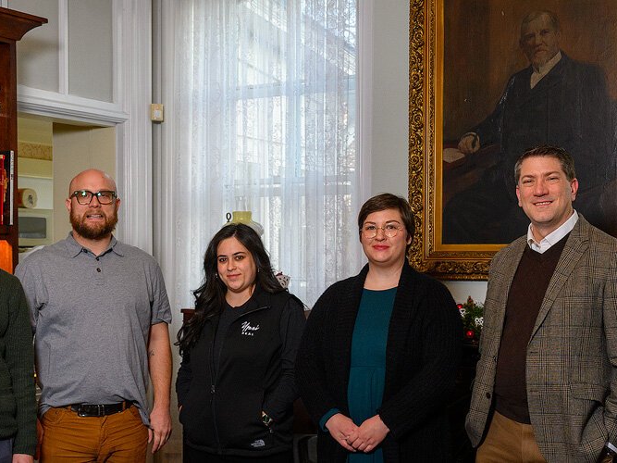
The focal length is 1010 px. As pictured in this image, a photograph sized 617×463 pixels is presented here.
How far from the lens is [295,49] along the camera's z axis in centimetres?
552

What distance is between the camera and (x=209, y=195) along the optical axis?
581 cm

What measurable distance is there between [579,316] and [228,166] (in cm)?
327

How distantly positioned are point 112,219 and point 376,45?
2399 mm

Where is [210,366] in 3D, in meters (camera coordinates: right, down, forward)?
(-0.30, 0.41, 3.07)

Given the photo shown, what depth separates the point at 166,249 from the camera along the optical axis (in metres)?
5.93

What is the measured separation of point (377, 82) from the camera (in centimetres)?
524

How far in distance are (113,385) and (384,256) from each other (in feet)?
3.08

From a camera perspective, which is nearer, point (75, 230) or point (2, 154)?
point (75, 230)

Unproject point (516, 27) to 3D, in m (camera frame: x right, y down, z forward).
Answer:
(0.96, -0.95, 4.78)

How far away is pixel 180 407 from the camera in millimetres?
3168

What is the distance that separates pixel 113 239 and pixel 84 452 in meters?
0.71

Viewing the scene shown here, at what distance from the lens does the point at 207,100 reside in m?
5.79

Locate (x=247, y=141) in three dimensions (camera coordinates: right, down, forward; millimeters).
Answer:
(-348, -510, 5689)

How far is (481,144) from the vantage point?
16.0 feet

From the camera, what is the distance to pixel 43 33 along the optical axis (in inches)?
203

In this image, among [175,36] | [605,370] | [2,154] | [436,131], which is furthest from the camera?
[175,36]

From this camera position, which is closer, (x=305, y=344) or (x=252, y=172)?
(x=305, y=344)

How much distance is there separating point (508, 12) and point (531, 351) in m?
2.43

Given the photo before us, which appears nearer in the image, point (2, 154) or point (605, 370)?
point (605, 370)

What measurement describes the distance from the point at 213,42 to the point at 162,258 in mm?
1301

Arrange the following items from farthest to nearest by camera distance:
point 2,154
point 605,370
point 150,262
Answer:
point 2,154 → point 150,262 → point 605,370

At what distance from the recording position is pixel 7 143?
14.0 feet
